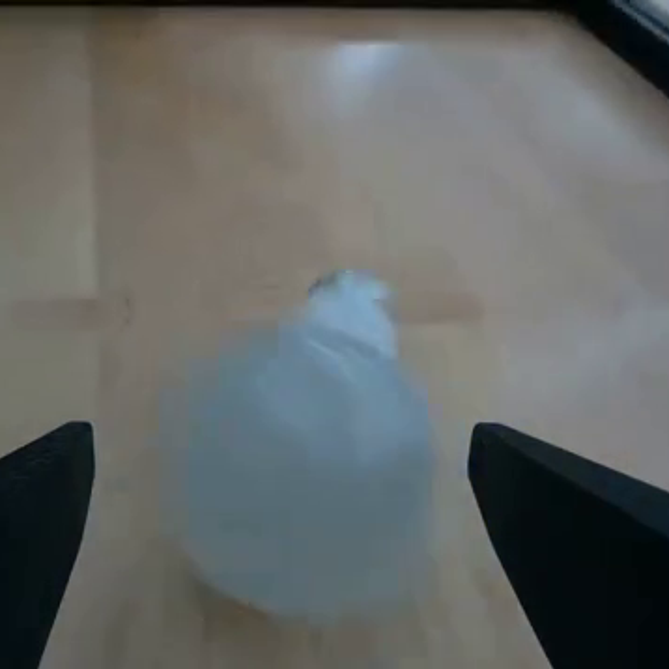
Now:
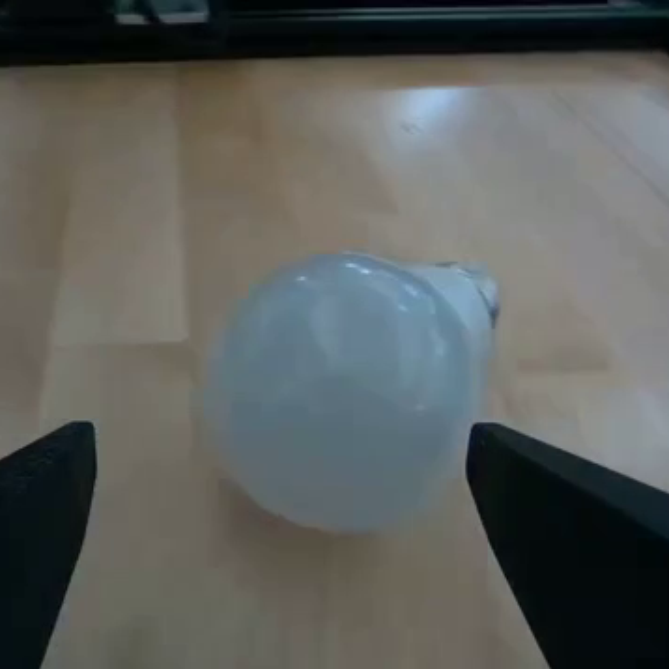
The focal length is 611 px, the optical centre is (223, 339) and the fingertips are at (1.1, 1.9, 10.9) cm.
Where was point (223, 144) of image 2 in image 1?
[137, 98]
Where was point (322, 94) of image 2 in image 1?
[237, 47]
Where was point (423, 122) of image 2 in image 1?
[334, 80]
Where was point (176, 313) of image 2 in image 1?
[87, 268]
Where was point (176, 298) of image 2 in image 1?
[87, 255]
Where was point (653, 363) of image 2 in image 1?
[519, 316]
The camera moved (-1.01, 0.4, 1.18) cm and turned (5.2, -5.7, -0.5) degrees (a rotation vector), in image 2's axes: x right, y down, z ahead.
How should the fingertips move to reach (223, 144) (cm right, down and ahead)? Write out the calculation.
Match in image 1: (137, 98)
Lens distortion: small
With the camera's turn undone = (137, 98) rotated by (-5.2, 5.7, 0.5) degrees = (202, 161)
Disparity in x = 202 - 223 = -21 px
Pixels from centre = 202 - 223 = -21 px
Depth = (focal length * move right - pixels from centre * move ahead) / disparity = (611 * (-1.01) - (-21) * 1.18) / (-21) = (-617.11 - (-24.78)) / (-21) = -592.33 / (-21) = 28.2 cm
Right of the camera = (x - centre x) * depth / focal length = (223 - 223) * 28.2 / 611 = 0.0 cm
Down from the camera = (y - centre y) * depth / focal length = (144 - 339) * 28.2 / 611 = -9.0 cm
From the fingertips = (right, down, depth) - fingertips = (0.0, -9.0, 28.2) - (1.1, 1.9, 10.9) = (-1.1, -10.9, 17.3) cm
Would the fingertips close on that exact spot? no
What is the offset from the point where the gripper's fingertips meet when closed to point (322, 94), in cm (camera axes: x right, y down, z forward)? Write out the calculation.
Match in image 1: (237, 47)
Lens distortion: small
With the camera's turn undone = (237, 47) rotated by (-5.2, 5.7, 0.5) degrees = (299, 111)
Disparity in x = 299 - 322 = -23 px
Pixels from centre = 299 - 223 = 76 px
Depth = (focal length * move right - pixels from centre * move ahead) / disparity = (611 * (-1.01) - 76 * 1.18) / (-23) = (-617.11 - 89.68) / (-23) = -706.79 / (-23) = 30.7 cm
Right of the camera = (x - centre x) * depth / focal length = (322 - 223) * 30.7 / 611 = 5.0 cm
Down from the camera = (y - centre y) * depth / focal length = (94 - 339) * 30.7 / 611 = -12.3 cm
From the fingertips = (right, down, depth) - fingertips = (5.0, -12.3, 30.7) - (1.1, 1.9, 10.9) = (3.9, -14.2, 19.8) cm
Would the fingertips close on that exact spot? no
